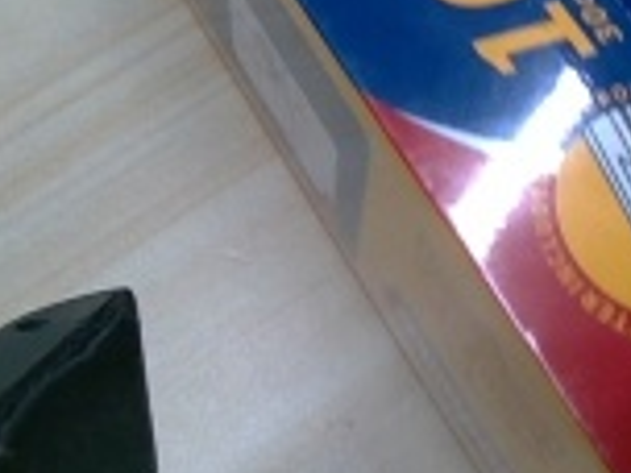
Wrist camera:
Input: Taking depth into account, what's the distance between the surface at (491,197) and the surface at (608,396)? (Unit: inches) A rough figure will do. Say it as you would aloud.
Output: one inch
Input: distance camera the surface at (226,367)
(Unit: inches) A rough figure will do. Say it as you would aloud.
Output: six inches
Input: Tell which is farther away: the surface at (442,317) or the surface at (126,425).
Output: the surface at (442,317)
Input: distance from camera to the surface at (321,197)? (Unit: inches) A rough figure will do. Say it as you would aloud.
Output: six inches
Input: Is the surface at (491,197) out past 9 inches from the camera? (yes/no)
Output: no
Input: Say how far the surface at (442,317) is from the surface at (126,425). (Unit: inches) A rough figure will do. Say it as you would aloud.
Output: two inches
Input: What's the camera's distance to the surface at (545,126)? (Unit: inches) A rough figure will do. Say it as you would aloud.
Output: four inches
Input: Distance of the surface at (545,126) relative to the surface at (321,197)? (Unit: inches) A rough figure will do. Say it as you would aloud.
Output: two inches
